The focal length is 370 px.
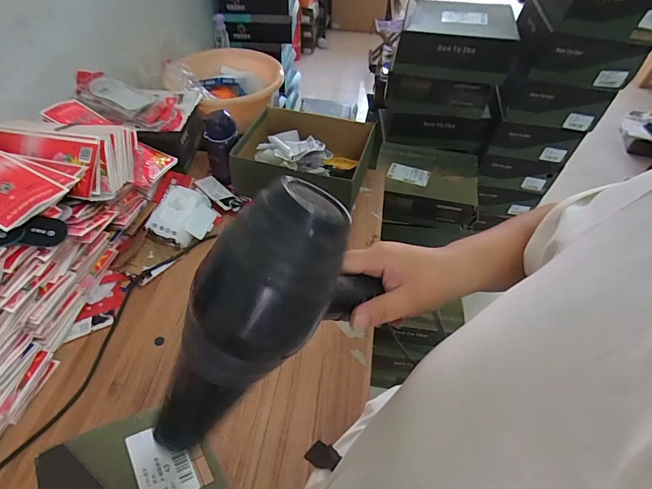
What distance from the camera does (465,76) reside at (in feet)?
3.90

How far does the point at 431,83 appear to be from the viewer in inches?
48.27

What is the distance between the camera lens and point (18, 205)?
0.58m

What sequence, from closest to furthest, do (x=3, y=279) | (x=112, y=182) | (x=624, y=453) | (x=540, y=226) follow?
(x=624, y=453), (x=540, y=226), (x=3, y=279), (x=112, y=182)

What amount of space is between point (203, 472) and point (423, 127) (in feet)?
4.14

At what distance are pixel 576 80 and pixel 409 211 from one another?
0.57 m

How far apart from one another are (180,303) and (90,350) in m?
0.20

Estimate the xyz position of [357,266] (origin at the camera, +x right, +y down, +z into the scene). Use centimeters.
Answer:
(2.4, 1.9, 31.5)

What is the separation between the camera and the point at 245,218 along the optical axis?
0.716ft

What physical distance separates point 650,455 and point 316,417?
0.56 meters

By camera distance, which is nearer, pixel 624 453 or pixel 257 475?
pixel 624 453

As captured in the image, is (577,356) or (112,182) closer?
(577,356)

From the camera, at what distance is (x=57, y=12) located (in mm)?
1105

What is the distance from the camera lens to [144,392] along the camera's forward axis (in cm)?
65.9

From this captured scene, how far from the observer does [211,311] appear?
219mm

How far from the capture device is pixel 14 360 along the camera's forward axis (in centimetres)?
59.5

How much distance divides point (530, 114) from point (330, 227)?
4.058 feet

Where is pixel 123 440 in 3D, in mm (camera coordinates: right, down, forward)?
(-177, 170, 307)

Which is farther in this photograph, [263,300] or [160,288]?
[160,288]

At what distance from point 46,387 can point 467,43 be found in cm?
132.9

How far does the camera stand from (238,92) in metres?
1.36

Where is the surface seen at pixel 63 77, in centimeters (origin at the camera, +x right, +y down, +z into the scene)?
(-72.5, -46.0, 97.7)

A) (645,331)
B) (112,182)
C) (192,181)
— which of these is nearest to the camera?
(645,331)
